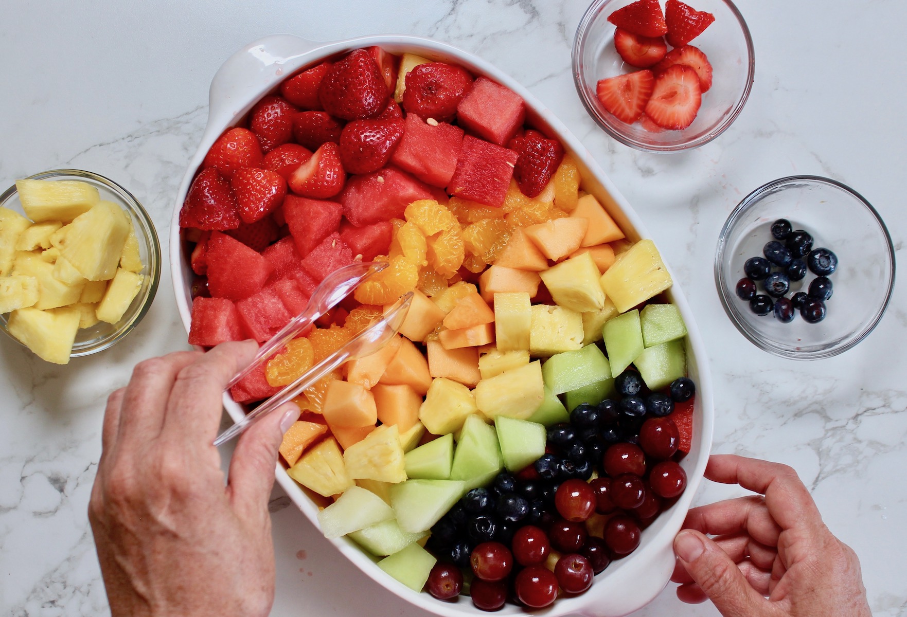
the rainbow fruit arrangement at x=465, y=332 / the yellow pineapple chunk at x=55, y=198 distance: 0.243 meters.
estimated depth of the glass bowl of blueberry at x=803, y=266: 0.548 meters.
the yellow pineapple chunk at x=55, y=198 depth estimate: 0.502 meters.
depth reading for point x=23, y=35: 0.557 meters.
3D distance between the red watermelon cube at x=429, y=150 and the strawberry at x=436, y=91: 0.033 meters.
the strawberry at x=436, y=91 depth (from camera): 0.490 meters.
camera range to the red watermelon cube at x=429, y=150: 0.488 meters.
